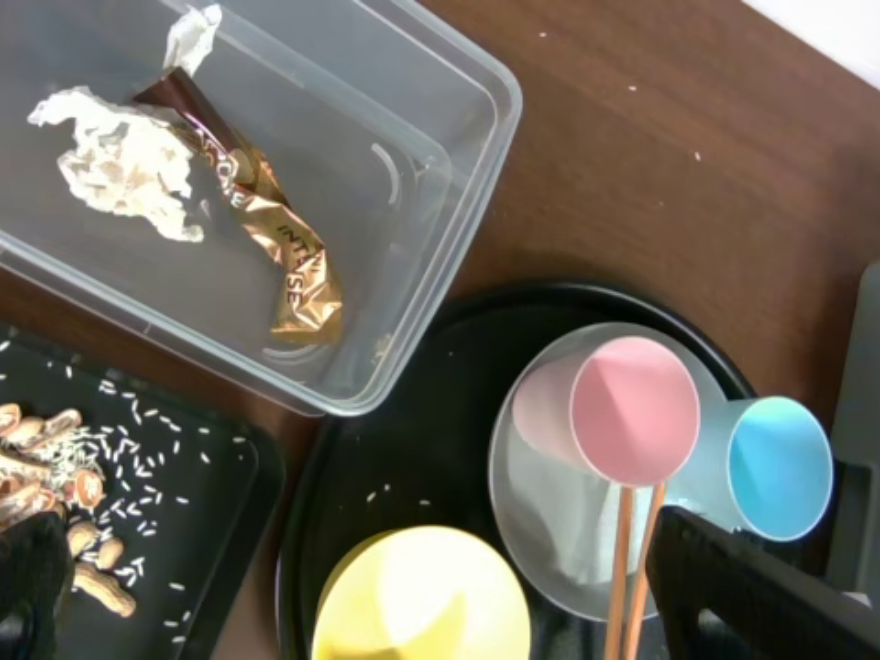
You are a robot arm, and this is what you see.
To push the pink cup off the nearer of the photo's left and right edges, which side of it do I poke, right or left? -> left
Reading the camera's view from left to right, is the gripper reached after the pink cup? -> no
